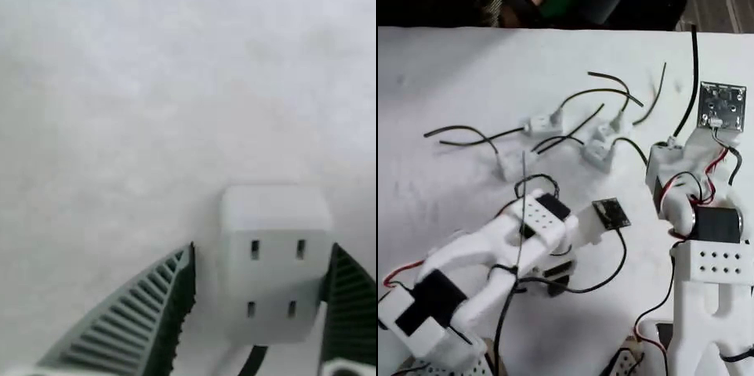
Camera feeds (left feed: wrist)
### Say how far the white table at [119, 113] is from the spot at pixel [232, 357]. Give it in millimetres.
about 103 mm

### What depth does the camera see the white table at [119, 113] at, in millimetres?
about 100 mm

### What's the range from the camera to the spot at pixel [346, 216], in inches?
about 4.4 in

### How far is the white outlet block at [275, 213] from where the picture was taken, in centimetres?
about 9.4 cm

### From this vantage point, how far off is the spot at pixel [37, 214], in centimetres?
about 11.6 cm

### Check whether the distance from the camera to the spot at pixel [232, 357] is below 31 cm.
yes

